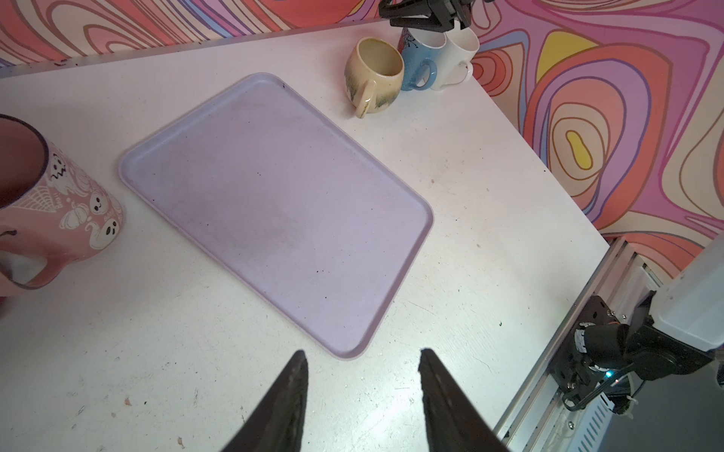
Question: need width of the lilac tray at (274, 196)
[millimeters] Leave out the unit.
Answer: 271

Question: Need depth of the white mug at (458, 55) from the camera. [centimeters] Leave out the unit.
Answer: 48.3

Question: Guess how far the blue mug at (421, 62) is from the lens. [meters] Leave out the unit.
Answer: 0.467

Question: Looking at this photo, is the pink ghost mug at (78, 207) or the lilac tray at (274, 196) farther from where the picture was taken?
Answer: lilac tray

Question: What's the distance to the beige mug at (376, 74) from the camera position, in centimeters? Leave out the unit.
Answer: 39.7

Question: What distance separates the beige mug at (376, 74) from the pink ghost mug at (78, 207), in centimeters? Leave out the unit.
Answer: 38.4

